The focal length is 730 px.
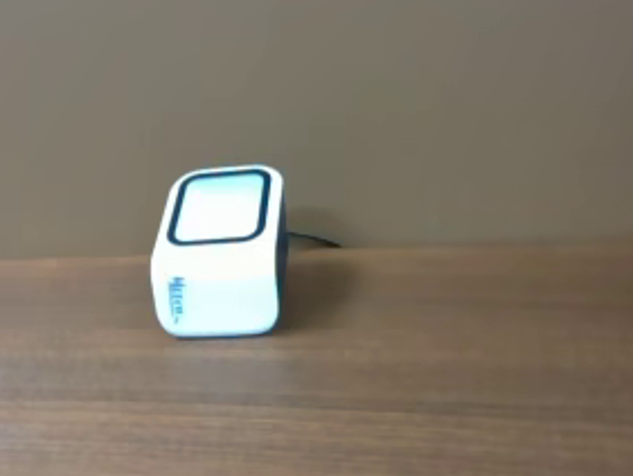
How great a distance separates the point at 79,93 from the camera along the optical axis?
2.028 ft

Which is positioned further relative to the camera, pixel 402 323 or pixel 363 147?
pixel 363 147

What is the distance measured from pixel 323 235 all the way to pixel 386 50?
16.1 cm

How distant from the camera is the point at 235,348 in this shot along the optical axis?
1.636ft

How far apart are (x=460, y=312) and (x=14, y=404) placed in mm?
308

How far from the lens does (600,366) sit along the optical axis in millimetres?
439

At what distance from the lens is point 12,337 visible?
545 mm

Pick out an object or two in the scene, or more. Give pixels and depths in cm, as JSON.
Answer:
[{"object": "scanner", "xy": [224, 253], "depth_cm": 49.9}]

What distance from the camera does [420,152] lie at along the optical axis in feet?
1.945

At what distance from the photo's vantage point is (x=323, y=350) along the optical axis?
485mm

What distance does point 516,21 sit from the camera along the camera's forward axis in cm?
54.4

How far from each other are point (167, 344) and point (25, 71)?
0.279m

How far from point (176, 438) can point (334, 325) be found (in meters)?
0.149

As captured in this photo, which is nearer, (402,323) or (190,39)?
(402,323)

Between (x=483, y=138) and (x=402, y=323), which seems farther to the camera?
(x=483, y=138)

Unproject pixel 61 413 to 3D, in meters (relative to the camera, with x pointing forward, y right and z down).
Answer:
(0.444, -0.161, 0.111)

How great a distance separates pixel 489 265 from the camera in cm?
57.9

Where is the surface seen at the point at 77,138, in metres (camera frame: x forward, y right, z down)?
(0.635, -0.209, -0.086)
